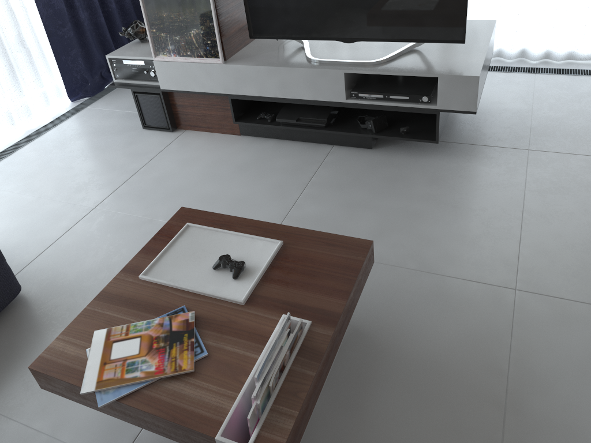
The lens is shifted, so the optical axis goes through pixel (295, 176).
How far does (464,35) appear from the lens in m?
2.54

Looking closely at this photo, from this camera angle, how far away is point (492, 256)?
2.11 meters

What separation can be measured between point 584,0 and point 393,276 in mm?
2565

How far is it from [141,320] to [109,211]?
128cm

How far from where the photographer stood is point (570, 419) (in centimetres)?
151

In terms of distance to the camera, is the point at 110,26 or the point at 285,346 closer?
the point at 285,346

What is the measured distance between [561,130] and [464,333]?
163 centimetres

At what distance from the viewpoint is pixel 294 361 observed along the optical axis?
54.5 inches

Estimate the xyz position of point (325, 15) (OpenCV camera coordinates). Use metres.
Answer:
(0.16, -0.87, 2.77)

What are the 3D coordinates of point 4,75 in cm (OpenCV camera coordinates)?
(-203, -70, 356)

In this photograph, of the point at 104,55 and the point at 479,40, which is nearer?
the point at 479,40

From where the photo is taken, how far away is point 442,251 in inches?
85.5

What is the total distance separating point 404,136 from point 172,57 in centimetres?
147

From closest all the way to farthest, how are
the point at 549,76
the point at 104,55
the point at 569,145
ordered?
1. the point at 569,145
2. the point at 549,76
3. the point at 104,55

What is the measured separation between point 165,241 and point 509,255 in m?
1.38

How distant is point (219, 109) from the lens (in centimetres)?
323

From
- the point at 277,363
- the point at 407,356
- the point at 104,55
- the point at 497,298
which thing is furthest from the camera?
the point at 104,55

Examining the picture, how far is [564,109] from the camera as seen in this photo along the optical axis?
309 centimetres

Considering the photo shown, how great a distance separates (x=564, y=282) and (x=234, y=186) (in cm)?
164

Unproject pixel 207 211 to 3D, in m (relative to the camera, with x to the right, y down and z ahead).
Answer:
(-0.35, 0.14, 2.02)

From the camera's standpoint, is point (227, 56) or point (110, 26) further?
point (110, 26)

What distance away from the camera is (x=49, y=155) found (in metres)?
3.35

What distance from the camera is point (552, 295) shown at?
75.0 inches
